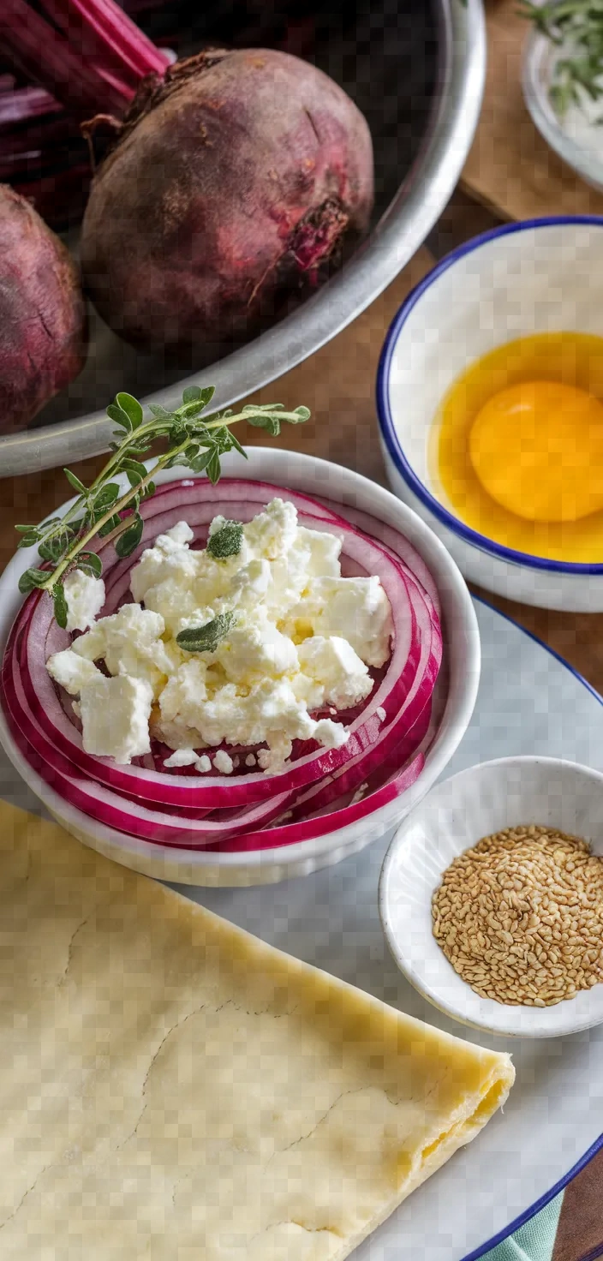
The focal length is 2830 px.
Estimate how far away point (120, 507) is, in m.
0.60
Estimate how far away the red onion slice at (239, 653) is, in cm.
60.4
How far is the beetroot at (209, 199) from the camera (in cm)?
64.5
